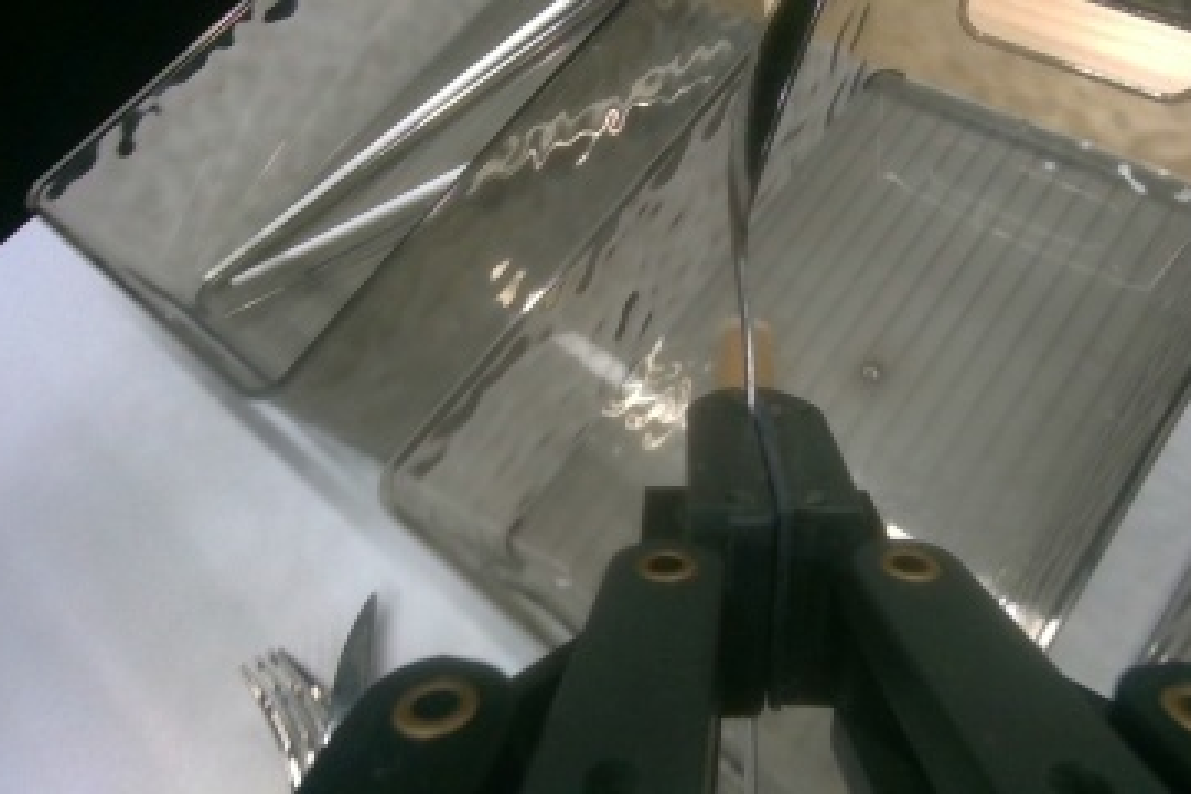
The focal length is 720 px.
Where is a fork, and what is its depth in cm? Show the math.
Pixel: (289, 689)
Edges: (268, 726), (329, 699)
Span in the image = sqrt((329 - 268)^2 + (726 - 699)^2) = 67 px
Real span: about 2.4 cm
Depth = focal length * real span / span in the image = 720 * 2.4 / 67 = 25.8 cm
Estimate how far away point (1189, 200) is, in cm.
26.2
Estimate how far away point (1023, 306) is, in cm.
25.8
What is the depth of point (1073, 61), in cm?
25.6
